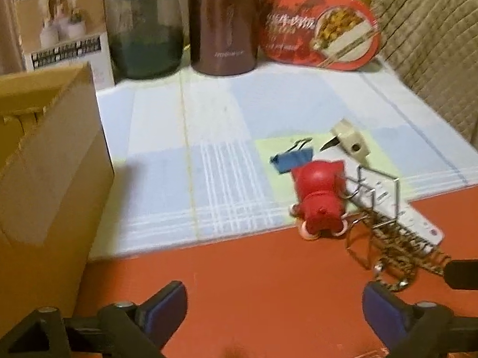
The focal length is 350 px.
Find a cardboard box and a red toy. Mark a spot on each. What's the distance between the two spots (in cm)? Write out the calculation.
Cardboard box: pixel (58, 11), depth ≈ 36.5 cm
Red toy: pixel (318, 181), depth ≈ 29.8 cm
Offset in the image plane ≈ 41.5 cm
Depth offset = 36.5 - 29.8 = 6.7 cm
Total distance = √(offset in the image plane² + depth offset²) = √(41.5² + 6.7²) = 42.0 cm
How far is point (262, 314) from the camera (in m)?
0.245
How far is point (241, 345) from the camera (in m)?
0.226
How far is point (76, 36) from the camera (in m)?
0.405
